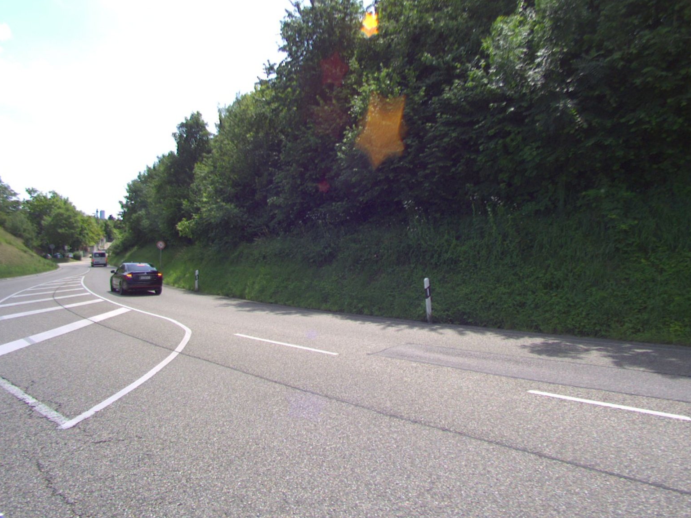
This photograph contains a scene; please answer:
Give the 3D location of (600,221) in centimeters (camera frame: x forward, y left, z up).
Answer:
(1131, -614, 88)

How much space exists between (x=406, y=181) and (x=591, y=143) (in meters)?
5.46

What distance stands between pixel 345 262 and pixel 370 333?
5.82 meters

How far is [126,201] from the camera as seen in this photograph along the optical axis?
62.5 metres

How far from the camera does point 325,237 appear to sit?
18.0 meters

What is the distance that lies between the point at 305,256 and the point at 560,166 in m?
9.19

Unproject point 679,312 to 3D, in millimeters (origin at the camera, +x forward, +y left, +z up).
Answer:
(9000, -6299, -982)

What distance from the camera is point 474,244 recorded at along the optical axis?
12.7 m

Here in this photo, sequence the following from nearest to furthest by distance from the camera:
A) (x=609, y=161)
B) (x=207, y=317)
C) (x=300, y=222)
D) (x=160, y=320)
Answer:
1. (x=609, y=161)
2. (x=160, y=320)
3. (x=207, y=317)
4. (x=300, y=222)

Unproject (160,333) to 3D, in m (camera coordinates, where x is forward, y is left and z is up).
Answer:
(10.01, 4.24, -1.66)

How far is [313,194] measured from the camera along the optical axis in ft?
57.0

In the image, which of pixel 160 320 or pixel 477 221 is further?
pixel 477 221

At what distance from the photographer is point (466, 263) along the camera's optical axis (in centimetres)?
1259

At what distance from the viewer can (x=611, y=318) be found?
31.2 ft

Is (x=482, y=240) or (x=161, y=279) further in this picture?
(x=161, y=279)

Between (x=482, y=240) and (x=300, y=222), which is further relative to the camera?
(x=300, y=222)

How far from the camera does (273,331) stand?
10747 millimetres

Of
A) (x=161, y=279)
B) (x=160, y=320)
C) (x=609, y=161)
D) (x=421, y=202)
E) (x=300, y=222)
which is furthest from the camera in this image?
(x=300, y=222)

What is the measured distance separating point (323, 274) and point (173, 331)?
6.99 m

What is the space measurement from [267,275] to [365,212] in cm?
494

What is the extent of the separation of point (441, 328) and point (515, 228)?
329cm

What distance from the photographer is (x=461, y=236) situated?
13451 millimetres

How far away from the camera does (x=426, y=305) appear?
11243mm
